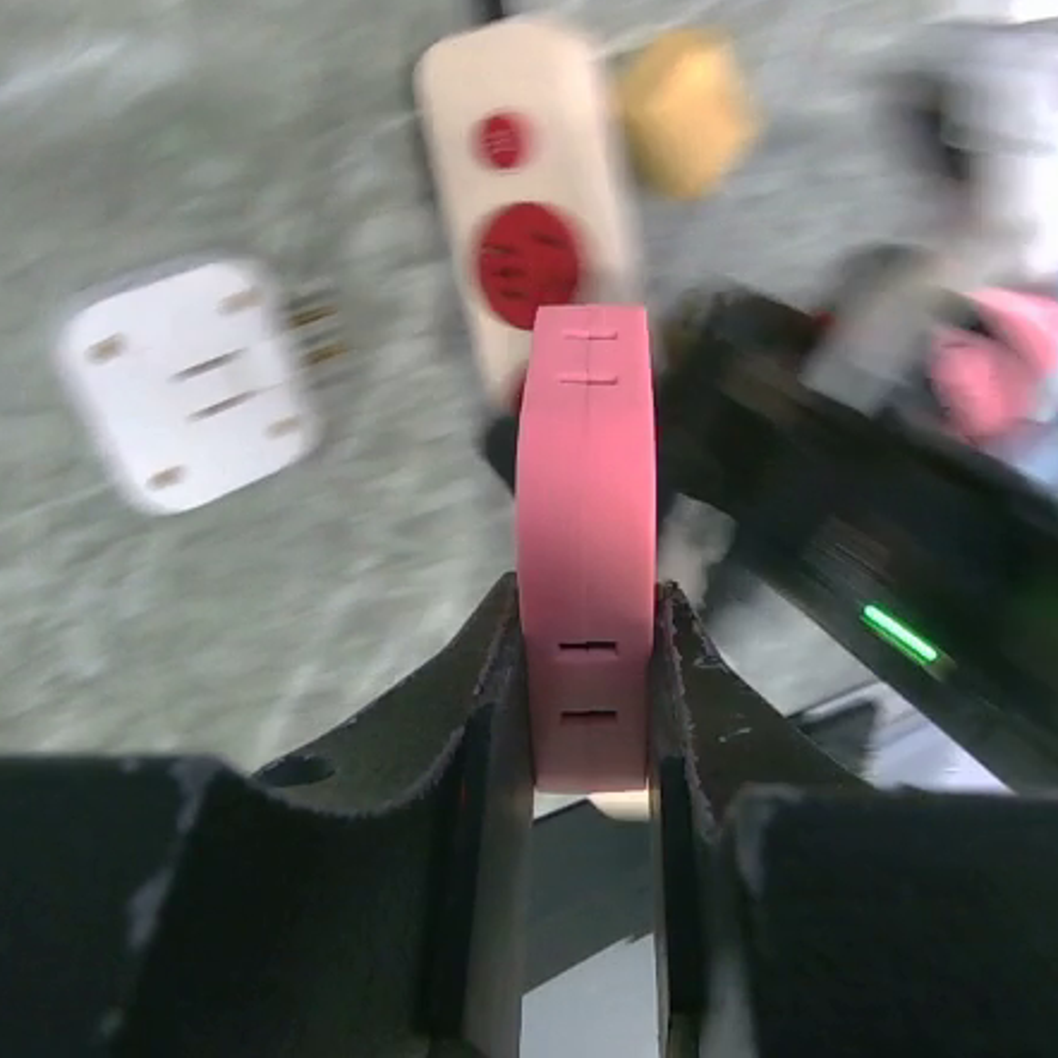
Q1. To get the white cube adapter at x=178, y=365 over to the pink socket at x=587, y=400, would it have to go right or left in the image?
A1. right

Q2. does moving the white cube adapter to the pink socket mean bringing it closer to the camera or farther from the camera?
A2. closer

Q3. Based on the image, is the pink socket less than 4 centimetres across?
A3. Yes

